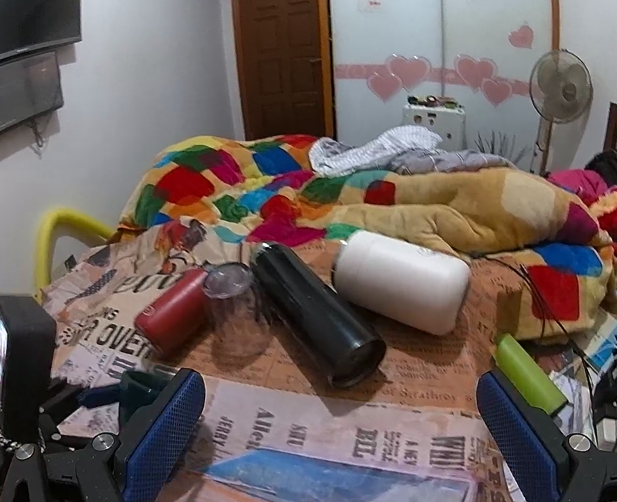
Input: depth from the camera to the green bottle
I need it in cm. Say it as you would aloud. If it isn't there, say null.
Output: Thirty-seven centimetres.
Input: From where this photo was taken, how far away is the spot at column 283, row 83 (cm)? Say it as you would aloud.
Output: Two hundred fifty-six centimetres.
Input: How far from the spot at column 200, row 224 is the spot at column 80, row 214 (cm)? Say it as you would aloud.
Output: One hundred four centimetres.
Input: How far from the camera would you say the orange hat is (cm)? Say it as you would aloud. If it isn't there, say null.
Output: null
